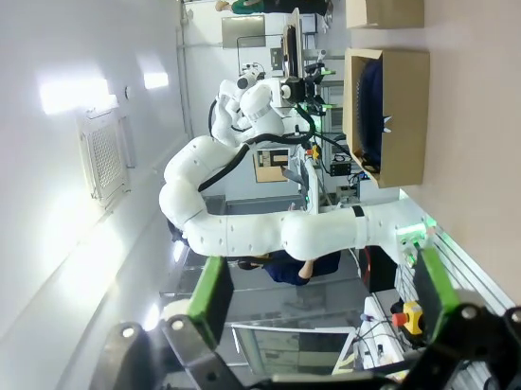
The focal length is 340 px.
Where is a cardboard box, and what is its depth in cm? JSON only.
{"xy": [404, 67], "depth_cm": 52.0}
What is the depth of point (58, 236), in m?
1.875
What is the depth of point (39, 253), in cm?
163.5
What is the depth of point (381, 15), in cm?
50.2
